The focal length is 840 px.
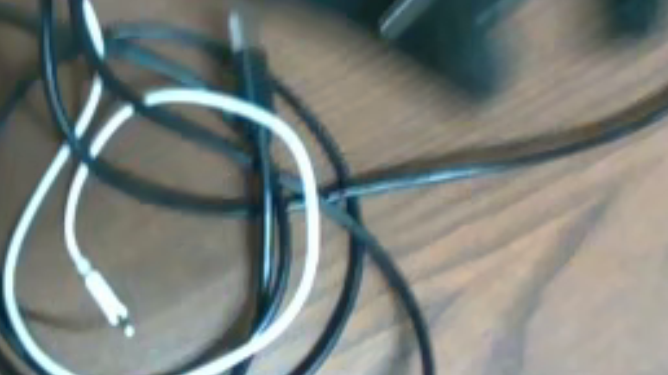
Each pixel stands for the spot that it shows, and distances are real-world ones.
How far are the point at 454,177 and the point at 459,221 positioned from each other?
0.017m

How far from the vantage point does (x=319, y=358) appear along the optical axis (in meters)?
0.301

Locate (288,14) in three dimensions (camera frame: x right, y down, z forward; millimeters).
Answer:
(-19, -68, 331)

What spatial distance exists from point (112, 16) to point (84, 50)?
0.70 inches

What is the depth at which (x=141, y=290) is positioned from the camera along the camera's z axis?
0.962ft

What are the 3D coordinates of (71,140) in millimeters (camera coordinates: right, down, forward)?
(-96, -17, 298)

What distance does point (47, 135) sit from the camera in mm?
298

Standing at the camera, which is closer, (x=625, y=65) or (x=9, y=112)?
(x=9, y=112)

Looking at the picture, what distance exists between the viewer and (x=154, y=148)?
0.306m

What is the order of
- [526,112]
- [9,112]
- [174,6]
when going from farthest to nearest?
[526,112] > [174,6] > [9,112]

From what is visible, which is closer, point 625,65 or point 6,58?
point 6,58

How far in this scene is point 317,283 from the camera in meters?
0.309

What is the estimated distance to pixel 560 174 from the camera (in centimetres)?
34.2

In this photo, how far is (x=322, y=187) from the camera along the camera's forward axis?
317 millimetres

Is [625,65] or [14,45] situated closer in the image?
[14,45]

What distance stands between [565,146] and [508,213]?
38 millimetres

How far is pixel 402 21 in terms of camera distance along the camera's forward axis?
6.94 inches

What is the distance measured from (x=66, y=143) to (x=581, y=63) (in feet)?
0.684

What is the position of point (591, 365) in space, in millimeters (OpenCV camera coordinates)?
(94, 66, 325)

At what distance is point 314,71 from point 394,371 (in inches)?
4.60

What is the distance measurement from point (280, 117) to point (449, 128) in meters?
0.067

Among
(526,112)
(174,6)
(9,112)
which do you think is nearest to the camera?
(9,112)

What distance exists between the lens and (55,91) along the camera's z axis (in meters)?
0.302
